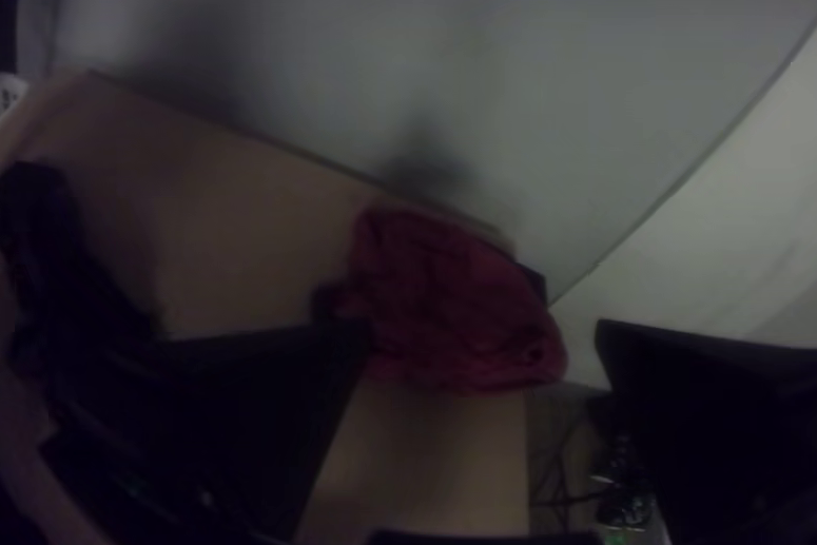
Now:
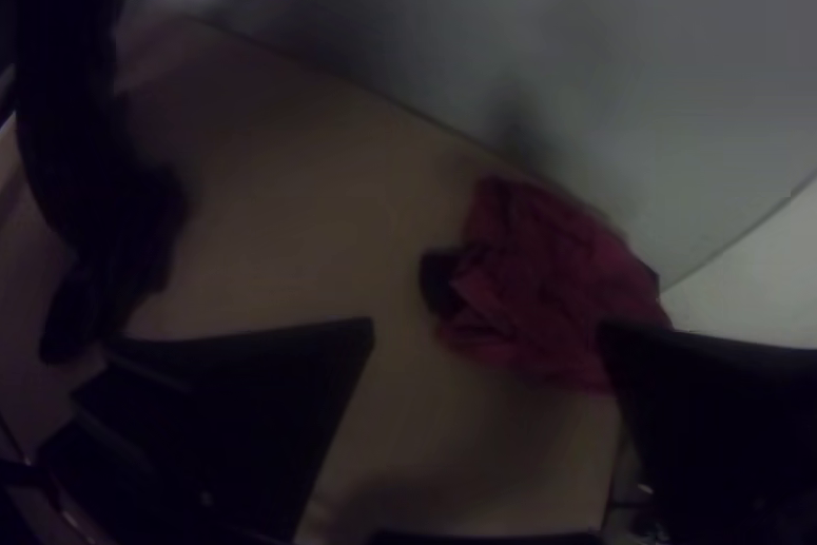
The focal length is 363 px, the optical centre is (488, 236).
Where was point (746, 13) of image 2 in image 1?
[609, 17]
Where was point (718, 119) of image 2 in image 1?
[590, 122]
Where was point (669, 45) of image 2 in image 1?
[533, 60]
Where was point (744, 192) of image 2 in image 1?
[629, 186]
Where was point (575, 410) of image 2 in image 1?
[477, 413]
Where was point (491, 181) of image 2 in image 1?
[367, 214]
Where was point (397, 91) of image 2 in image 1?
[286, 134]
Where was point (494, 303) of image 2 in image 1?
[377, 324]
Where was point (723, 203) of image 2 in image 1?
[609, 200]
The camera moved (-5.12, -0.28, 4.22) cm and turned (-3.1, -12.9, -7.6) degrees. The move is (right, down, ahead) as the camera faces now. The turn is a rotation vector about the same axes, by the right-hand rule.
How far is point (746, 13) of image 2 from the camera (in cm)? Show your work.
Match in image 1: (609, 17)
Lens distortion: too large to triangulate
Depth by eye ≈ 37.6 cm
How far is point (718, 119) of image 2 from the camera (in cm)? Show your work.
Match in image 1: (590, 122)
Lens distortion: too large to triangulate
Depth by eye ≈ 53.3 cm
